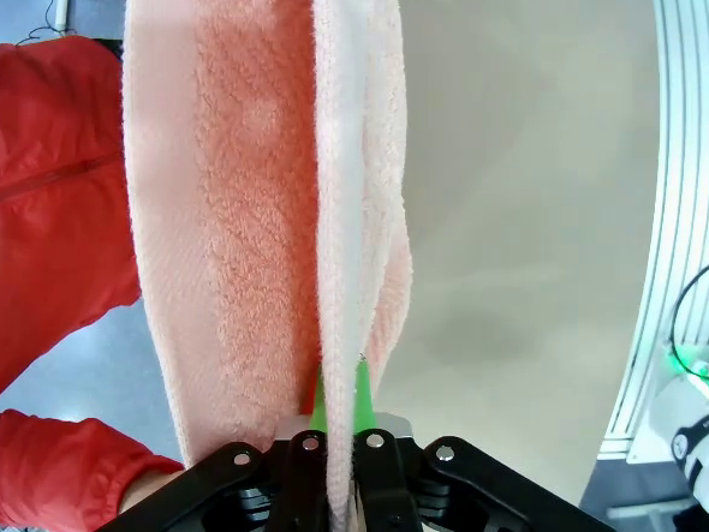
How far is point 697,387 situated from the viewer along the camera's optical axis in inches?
20.59

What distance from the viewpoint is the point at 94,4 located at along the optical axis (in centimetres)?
138.1

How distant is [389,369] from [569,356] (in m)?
0.22

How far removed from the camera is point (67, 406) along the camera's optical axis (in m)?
2.01

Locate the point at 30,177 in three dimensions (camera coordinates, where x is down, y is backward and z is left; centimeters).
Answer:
(-9.3, -35.8, 33.4)

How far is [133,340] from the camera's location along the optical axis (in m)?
1.75

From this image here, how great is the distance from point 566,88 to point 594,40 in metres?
0.07

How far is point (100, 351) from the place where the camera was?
181.9 centimetres

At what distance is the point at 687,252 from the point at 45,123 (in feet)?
2.84

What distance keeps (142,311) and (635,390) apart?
1.75 metres

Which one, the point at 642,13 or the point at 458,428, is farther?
the point at 458,428

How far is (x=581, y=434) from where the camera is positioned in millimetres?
497

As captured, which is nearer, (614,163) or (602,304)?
(614,163)

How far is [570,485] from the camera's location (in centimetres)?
52.2

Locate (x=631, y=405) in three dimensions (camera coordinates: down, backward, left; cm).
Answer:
(23.6, -61.5, -47.5)

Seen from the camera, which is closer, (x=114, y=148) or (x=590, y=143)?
(x=590, y=143)

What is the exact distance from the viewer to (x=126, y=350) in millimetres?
1771

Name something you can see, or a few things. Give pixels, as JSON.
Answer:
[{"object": "towel", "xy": [275, 193]}]
